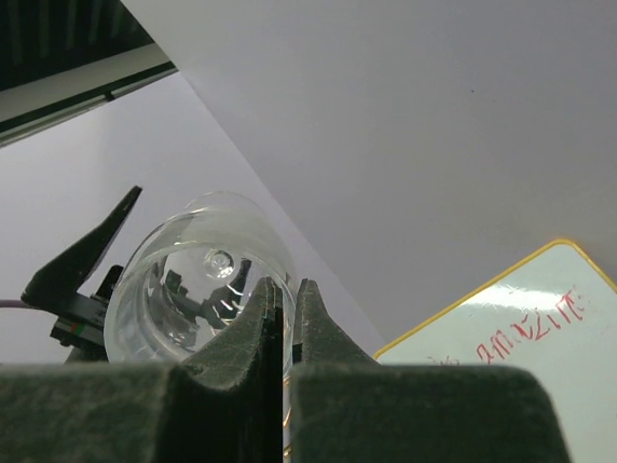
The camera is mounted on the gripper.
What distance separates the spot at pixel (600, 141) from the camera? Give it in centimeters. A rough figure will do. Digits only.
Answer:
50
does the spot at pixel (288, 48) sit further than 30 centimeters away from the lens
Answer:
Yes
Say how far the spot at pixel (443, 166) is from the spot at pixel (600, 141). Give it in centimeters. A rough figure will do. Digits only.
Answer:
21
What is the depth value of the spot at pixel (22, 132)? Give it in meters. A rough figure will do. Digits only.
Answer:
2.19
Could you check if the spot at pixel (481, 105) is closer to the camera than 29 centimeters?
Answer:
No
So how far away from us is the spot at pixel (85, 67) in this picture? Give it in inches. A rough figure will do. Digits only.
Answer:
96
